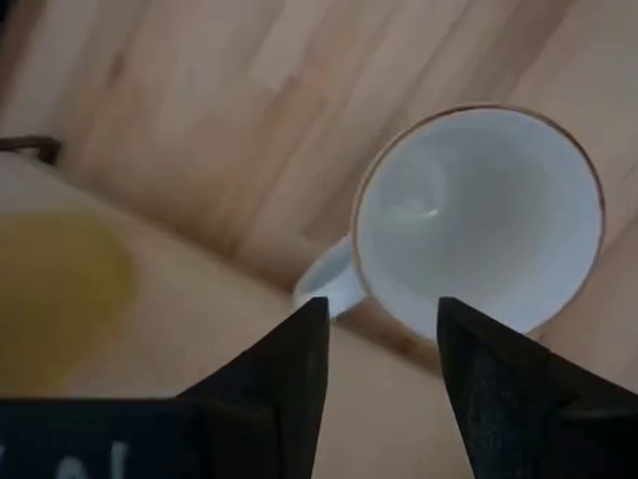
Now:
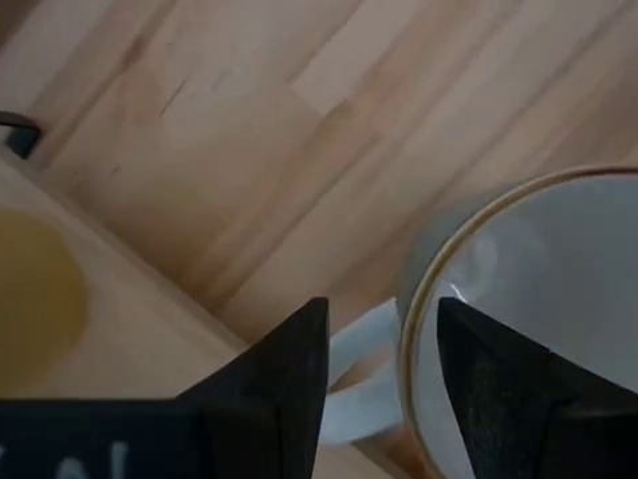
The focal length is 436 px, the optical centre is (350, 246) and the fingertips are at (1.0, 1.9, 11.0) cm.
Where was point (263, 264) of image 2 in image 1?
[259, 215]
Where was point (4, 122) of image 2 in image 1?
[29, 145]
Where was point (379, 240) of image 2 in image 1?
[342, 180]
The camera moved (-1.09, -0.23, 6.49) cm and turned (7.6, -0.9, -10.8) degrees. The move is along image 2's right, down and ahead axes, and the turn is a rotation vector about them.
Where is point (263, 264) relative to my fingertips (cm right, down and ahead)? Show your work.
In image 1: (259, 215)
Lens distortion: small
With the camera's turn undone = (259, 215) rotated by (-7.6, 0.9, 10.8) degrees = (268, 257)
Disparity in y = 257 - 264 = -7 px, too small to triangulate
Estimated depth ≈ 21.9 cm
Right of the camera = (x - centre x) × depth / focal length = (263 - 350) × 21.9 / 436 = -4.4 cm
Down from the camera = (y - centre y) × depth / focal length = (264 - 246) × 21.9 / 436 = 0.9 cm
From the fingertips = (right, down, depth) - fingertips = (-4.4, 0.9, 21.9) - (1.0, 1.9, 11.0) = (-5.4, -1.0, 10.9) cm
Between the fingers? no
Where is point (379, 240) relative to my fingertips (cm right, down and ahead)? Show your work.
In image 1: (342, 180)
Lens distortion: small
With the camera's turn undone = (342, 180) rotated by (-7.6, 0.9, 10.8) degrees = (356, 238)
Disparity in x = 356 - 379 = -23 px
Pixels from centre = 356 - 350 = 6 px
Depth = (focal length × move right - pixels from centre × move ahead) / disparity = (436 × (-1.09) - 6 × 6.49) / (-23) = (-475.24 - 38.94) / (-23) = -514.18 / (-23) = 22.4 cm
Right of the camera = (x - centre x) × depth / focal length = (379 - 350) × 22.4 / 436 = 1.5 cm
Down from the camera = (y - centre y) × depth / focal length = (240 - 246) × 22.4 / 436 = -0.3 cm
From the fingertips = (right, down, depth) - fingertips = (1.5, -0.3, 22.4) - (1.0, 1.9, 11.0) = (0.5, -2.2, 11.4) cm
Between the fingers? no
